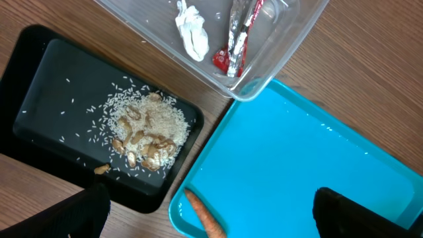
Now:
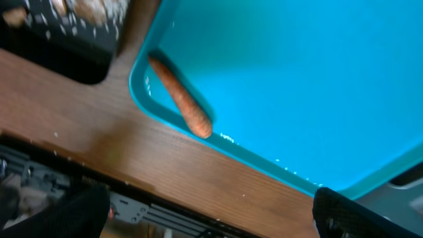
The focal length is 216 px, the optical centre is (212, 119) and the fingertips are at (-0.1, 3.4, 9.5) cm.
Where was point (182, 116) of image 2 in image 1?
[206, 231]
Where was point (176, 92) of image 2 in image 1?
[203, 214]
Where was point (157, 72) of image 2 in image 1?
[190, 200]
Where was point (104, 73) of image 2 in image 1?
[158, 205]
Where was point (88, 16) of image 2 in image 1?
[148, 167]
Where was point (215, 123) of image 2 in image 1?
[229, 235]
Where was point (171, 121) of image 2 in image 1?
[196, 236]
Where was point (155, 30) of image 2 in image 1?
[191, 172]
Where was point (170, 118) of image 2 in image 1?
[195, 233]
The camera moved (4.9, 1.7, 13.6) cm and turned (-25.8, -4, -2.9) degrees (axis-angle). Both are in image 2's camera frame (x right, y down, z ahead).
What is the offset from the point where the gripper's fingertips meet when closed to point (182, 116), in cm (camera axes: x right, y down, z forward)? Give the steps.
Match in image 1: (206, 231)
Lens distortion: small
Without the rotation = (206, 231) rotated by (25.8, 4, 2.9) degrees = (218, 125)
Parallax in x = 218 - 182 = 36 px
Pixels from centre = 218 - 212 = 6 px
Depth = (focal length × move right - pixels from centre × move ahead) / parallax = (216 × 4.9 - 6 × 13.6) / 36 = (1058.4 - 81.6) / 36 = 976.8 / 36 = 27.1 cm
Right of the camera = (x - centre x) × depth / focal length = (182 - 212) × 27.1 / 216 = -3.8 cm
Down from the camera = (y - centre y) × depth / focal length = (116 - 119) × 27.1 / 216 = -0.4 cm
Offset = (right, down, depth) - fingertips = (-3.8, -0.4, 27.1) - (-0.1, 3.4, 9.5) = (-3.7, -3.8, 17.6) cm
Between the fingers? no
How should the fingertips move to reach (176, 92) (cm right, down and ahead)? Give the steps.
Match in image 1: (203, 214)
Lens distortion: small
Without the rotation = (203, 214) rotated by (25.8, 4, 2.9) degrees = (216, 111)
Parallax in x = 216 - 176 = 40 px
Pixels from centre = 216 - 212 = 4 px
Depth = (focal length × move right - pixels from centre × move ahead) / parallax = (216 × 4.9 - 4 × 13.6) / 40 = (1058.4 - 54.4) / 40 = 1004 / 40 = 25.1 cm
Right of the camera = (x - centre x) × depth / focal length = (176 - 212) × 25.1 / 216 = -4.2 cm
Down from the camera = (y - centre y) × depth / focal length = (92 - 119) × 25.1 / 216 = -3.1 cm
Offset = (right, down, depth) - fingertips = (-4.2, -3.1, 25.1) - (-0.1, 3.4, 9.5) = (-4.1, -6.5, 15.6) cm
Between the fingers? no
